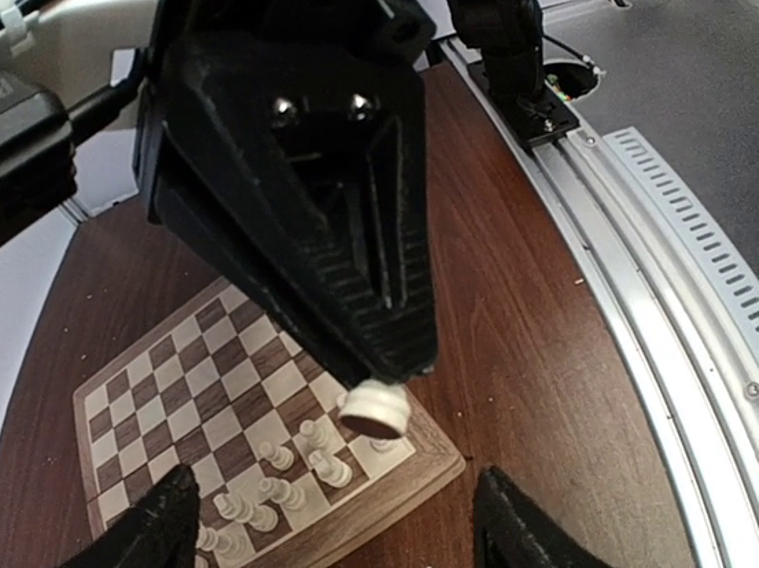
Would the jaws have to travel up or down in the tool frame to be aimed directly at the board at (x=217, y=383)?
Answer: down
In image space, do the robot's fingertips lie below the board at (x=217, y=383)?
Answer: yes
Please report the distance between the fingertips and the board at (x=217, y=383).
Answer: about 29.2 centimetres
